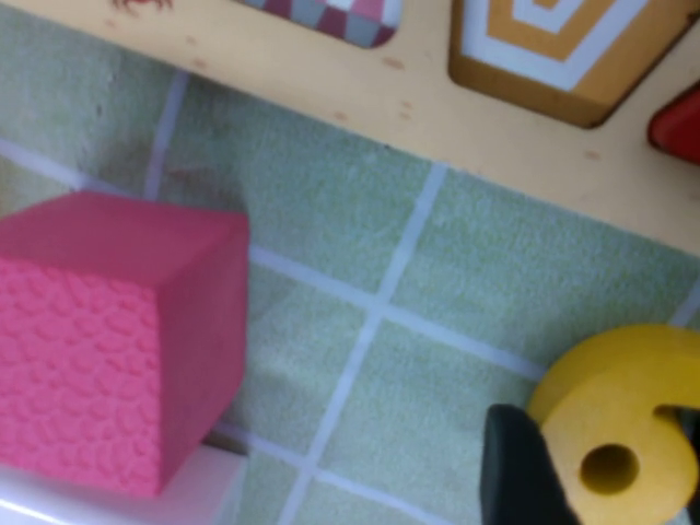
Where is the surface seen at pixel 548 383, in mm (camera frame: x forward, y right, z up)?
(118, 37, -20)

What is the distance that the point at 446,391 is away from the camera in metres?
0.129

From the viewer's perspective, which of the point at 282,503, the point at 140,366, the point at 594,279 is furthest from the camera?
the point at 282,503

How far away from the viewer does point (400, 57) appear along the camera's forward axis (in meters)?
0.104

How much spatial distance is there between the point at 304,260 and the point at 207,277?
0.078 ft

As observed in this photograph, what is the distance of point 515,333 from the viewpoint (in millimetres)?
122

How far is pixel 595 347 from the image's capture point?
0.115 metres

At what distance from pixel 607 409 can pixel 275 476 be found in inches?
2.78

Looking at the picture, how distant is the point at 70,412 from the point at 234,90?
5.9cm

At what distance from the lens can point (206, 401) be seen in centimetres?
11.4

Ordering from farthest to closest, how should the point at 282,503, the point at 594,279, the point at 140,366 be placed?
the point at 282,503 → the point at 594,279 → the point at 140,366

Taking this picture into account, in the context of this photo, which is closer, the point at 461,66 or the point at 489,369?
the point at 461,66

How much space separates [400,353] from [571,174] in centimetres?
4.6

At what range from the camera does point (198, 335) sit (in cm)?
10.6

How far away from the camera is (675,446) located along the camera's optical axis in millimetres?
111

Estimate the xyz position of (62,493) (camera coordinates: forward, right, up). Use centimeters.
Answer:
(12.0, -5.0, -4.0)

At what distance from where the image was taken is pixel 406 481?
0.452 feet

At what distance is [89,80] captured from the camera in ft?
0.393

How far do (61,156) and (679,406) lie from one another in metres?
0.121

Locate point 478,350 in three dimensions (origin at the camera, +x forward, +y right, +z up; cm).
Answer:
(12.5, 2.6, -1.5)

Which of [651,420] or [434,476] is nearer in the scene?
[651,420]

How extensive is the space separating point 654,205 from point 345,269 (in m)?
0.053
